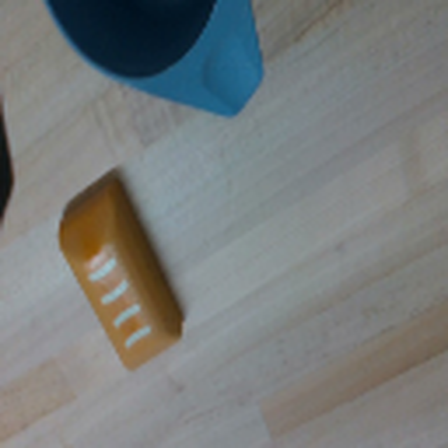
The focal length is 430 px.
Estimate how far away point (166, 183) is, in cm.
29.0
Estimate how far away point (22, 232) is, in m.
0.303
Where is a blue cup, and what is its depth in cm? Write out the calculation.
Location: (204, 54)
Endpoints: (85, 57), (260, 57)
Span in pixels = 260 - 85 = 175 px
Physical span ≈ 7.0 cm
Distance = focal length · physical span / span in pixels = 430 · 7.0 / 175 = 17.2 cm
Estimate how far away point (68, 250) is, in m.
0.281
